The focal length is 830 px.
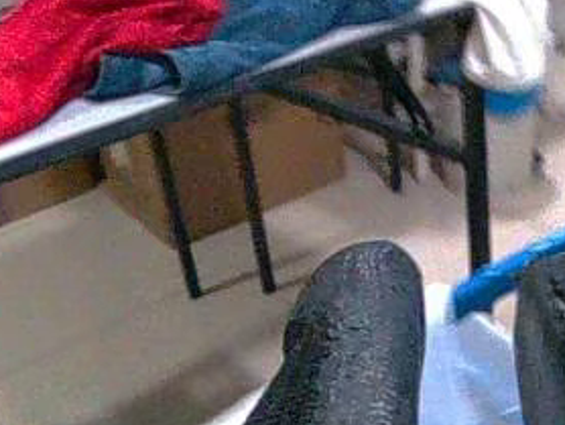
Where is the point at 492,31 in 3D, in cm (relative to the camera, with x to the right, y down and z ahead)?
(22.0, -19.0, 84.2)

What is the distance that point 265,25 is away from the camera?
73.9 cm

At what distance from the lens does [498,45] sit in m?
0.84

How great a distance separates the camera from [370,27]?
79.2 centimetres

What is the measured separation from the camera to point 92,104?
67.8 cm

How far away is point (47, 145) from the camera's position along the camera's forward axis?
62.6 centimetres

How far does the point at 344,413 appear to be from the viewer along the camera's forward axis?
0.07 m

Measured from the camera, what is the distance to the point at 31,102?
2.135ft

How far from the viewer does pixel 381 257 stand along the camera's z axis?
91mm

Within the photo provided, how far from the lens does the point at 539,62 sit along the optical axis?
0.87 m
